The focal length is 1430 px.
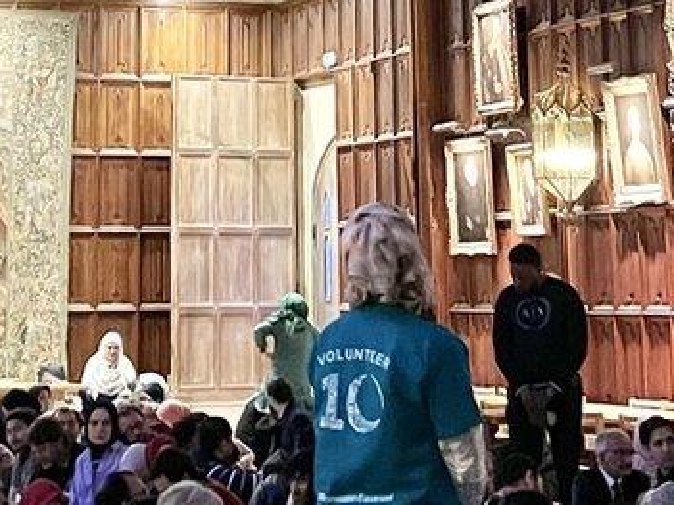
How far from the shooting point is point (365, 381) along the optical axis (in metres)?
4.03

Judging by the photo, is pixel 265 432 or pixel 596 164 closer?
pixel 265 432

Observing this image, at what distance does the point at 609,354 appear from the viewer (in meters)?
12.9

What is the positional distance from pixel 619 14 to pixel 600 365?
10.4ft

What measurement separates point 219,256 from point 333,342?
1323cm

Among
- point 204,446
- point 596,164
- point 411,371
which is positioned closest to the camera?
point 411,371

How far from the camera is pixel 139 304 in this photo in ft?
56.9

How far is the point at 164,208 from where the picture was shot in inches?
691

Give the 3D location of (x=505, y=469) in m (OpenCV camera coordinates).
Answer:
(0.85, 1.10, 7.16)

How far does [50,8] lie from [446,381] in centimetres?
1435

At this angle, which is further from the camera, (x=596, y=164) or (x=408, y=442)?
(x=596, y=164)

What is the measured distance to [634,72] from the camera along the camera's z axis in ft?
41.6

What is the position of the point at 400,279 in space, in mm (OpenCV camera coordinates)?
(181, 78, 4068)

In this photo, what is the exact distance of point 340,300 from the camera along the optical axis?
54.6 ft

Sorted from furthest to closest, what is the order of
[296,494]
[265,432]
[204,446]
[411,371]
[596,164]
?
[596,164]
[265,432]
[204,446]
[296,494]
[411,371]

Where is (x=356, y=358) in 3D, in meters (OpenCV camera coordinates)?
(0.06, 0.30, 4.08)

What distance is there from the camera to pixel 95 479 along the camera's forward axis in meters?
8.24

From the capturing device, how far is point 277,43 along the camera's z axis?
1780 cm

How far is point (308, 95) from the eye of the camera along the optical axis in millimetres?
17657

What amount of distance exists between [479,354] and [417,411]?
34.9 ft

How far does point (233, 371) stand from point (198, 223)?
6.03 ft

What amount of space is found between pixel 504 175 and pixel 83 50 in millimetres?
5942

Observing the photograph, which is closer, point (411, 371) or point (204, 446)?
point (411, 371)
